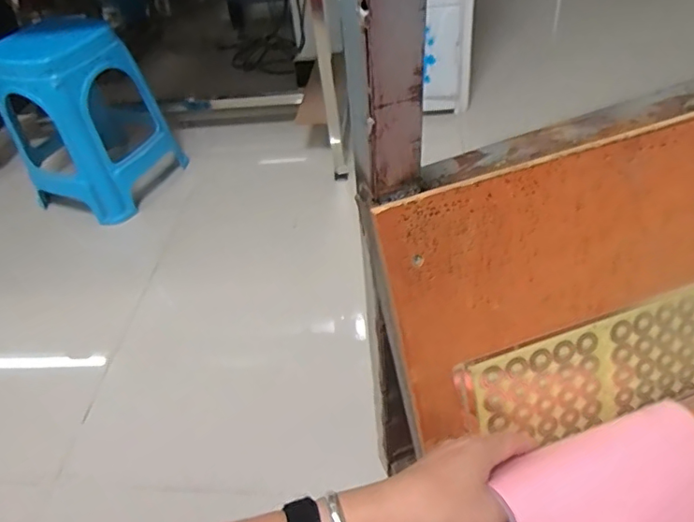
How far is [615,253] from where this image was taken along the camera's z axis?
1.493ft

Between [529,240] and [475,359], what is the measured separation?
0.342 feet

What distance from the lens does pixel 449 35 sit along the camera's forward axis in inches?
61.18

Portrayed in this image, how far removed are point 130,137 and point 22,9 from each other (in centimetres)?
79.5

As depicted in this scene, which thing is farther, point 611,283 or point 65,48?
point 65,48

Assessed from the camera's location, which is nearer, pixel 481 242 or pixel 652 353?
pixel 481 242

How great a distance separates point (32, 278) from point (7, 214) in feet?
0.679

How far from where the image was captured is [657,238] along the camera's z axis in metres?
0.459

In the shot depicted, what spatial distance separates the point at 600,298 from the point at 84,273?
59.70 inches

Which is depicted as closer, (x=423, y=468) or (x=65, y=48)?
(x=423, y=468)

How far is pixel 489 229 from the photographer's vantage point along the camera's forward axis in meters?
0.414

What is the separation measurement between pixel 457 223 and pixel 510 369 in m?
0.140

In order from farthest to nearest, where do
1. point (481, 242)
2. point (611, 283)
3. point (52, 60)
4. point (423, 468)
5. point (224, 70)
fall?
point (224, 70)
point (52, 60)
point (611, 283)
point (481, 242)
point (423, 468)

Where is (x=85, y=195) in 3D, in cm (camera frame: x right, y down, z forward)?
(-70.4, -17.8, 145.2)

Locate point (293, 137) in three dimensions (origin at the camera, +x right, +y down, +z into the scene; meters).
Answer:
(-0.171, -0.394, 1.716)

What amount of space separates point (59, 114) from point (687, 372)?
4.628ft

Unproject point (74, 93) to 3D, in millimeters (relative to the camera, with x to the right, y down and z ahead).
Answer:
(-655, -404, 1293)

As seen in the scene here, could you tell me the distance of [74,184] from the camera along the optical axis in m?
1.411

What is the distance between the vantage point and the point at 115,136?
171.4cm

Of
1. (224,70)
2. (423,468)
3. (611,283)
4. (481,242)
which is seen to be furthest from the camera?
(224,70)

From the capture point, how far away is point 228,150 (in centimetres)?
174.6

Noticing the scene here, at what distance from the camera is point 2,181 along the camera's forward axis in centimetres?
166.1

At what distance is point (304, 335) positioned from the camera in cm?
207.6
